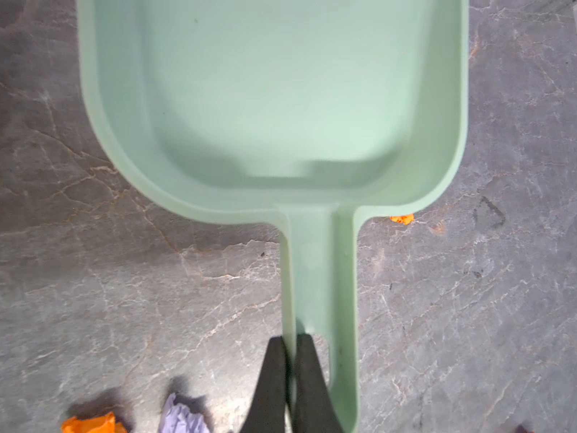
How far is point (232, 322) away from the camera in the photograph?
17.0 centimetres

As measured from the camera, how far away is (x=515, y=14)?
1.011 feet

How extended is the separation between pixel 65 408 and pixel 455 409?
0.994ft

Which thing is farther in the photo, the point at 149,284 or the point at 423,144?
the point at 149,284

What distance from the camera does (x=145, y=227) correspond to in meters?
0.157

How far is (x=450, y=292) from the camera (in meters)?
0.238

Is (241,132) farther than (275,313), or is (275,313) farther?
(275,313)

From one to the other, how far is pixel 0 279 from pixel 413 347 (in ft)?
0.964

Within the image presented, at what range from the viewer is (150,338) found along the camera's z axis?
0.153m

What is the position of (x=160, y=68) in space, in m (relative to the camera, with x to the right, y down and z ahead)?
(-0.052, -0.056, 0.096)

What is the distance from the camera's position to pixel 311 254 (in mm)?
92

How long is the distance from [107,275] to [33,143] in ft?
0.277

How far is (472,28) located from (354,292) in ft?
1.149

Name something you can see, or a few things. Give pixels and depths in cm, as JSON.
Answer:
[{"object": "dustpan", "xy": [271, 94], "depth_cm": 11.2}]

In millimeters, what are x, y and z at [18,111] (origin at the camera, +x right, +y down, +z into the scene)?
(-158, -57, 139)

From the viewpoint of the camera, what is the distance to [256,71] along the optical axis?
110 millimetres

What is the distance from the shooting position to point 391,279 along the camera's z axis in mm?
217

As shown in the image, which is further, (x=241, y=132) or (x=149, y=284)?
(x=149, y=284)
